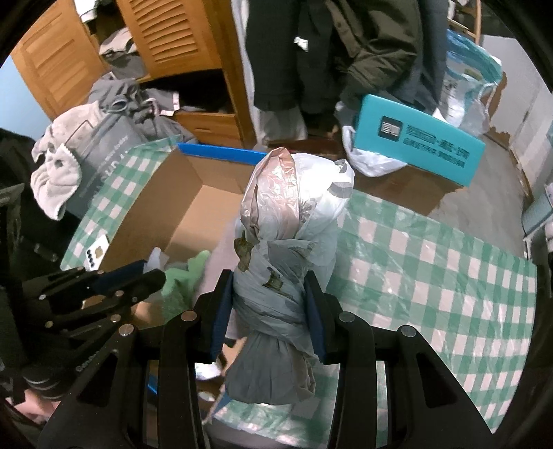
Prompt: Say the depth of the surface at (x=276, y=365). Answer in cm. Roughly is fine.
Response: About 9 cm.

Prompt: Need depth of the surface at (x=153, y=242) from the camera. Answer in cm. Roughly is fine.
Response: About 32 cm.

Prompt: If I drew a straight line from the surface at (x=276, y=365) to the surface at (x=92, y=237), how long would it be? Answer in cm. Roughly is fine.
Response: About 53 cm.

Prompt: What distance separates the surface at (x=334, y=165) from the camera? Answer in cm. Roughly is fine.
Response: About 11 cm.

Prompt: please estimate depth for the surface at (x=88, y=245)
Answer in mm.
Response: About 383 mm.

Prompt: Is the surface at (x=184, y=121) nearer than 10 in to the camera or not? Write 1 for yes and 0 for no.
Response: 0

